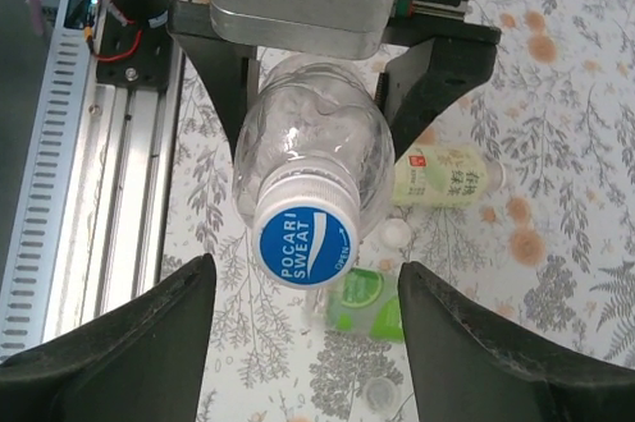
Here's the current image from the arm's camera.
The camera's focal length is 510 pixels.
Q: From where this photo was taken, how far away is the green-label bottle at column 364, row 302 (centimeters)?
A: 43.6 centimeters
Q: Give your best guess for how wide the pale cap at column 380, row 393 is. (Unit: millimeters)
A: 36 millimeters
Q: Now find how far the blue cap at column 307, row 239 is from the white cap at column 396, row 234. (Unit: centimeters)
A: 39.5 centimeters
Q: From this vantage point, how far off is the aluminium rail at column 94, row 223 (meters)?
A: 0.469 meters
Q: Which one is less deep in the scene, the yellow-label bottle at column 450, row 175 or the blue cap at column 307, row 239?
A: The blue cap
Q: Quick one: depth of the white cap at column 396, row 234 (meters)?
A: 0.518 meters
